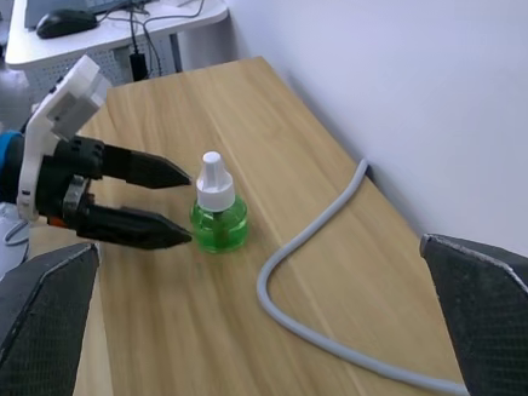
A grasp on the white cap requires a jaw opening of about 27 millimeters.
Measured along its longest side, the bottle at (218,216) is about 77 millimeters.
Tip to tip, the white cap measures about 46 millimeters.
The bottle at (218,216) has a width of 37 millimeters.
The distance from the camera to the bottle at (218,216) comes out to 359 millimeters.
